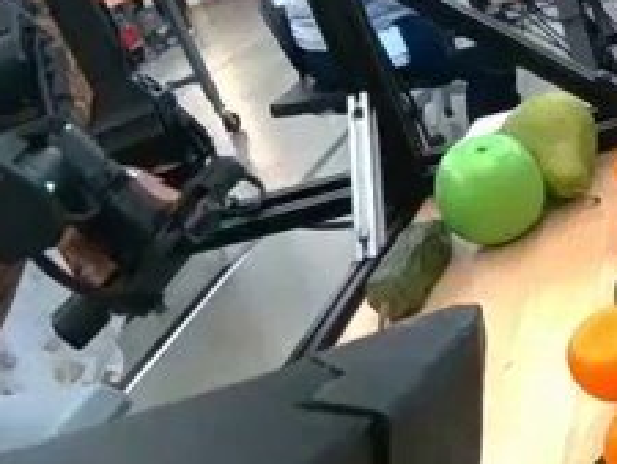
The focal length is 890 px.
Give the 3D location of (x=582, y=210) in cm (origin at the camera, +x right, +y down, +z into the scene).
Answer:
(19.8, -1.5, 62.3)

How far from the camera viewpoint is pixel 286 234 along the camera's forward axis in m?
0.903

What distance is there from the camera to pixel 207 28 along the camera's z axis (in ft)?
14.945

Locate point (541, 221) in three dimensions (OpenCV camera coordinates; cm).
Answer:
(17.1, -0.8, 63.9)

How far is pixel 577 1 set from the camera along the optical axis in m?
1.894

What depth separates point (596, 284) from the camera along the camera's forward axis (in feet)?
1.716

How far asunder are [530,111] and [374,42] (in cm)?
15.9

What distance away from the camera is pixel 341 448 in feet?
0.204

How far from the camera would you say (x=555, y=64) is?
701mm

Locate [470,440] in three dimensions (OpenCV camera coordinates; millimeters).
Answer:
(17, 21, 91)

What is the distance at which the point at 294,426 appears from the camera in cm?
6.6

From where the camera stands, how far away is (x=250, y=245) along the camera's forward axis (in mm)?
923

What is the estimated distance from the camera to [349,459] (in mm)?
63

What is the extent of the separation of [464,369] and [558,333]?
0.426m
